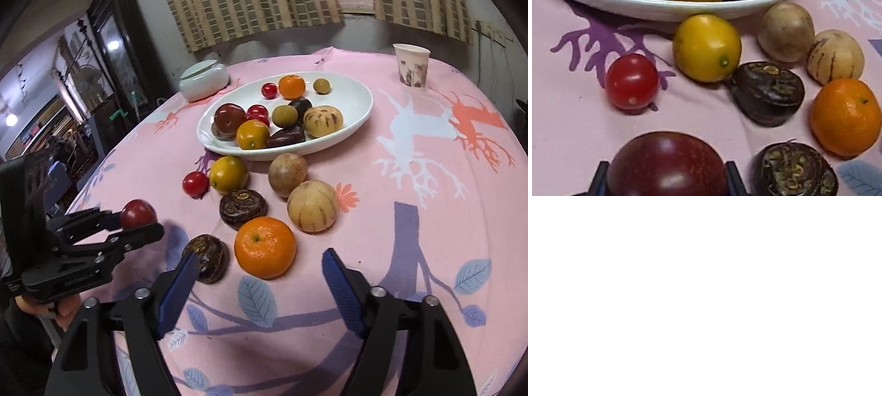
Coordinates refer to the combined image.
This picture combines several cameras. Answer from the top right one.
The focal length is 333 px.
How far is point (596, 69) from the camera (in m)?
0.194
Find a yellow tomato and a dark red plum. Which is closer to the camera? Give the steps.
Yellow tomato: at (708, 55), depth ≈ 17.2 cm
Dark red plum: at (665, 191), depth ≈ 8.9 cm
Depths: 8.9 < 17.2
Answer: dark red plum
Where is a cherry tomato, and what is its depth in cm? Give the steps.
Position in the image: (631, 83)
Edges: (632, 53), (632, 113)
Apparent span = 113 − 53 = 60 px
True span ≈ 3.1 cm
Depth = focal length × true span ÷ apparent span = 333 × 3.1 ÷ 60 = 17.2 cm
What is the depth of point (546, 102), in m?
0.173
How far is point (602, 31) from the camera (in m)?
0.198
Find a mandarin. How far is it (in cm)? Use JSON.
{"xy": [845, 116], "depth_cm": 15.7}
